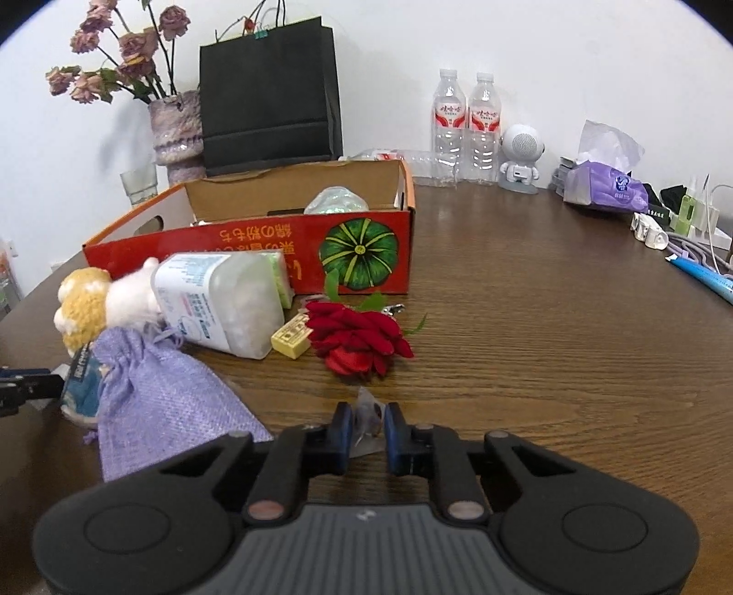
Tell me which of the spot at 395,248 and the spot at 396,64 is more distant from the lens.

The spot at 396,64

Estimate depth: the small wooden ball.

There isn't a small wooden ball in this view.

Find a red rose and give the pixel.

358,341

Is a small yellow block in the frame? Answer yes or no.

Yes

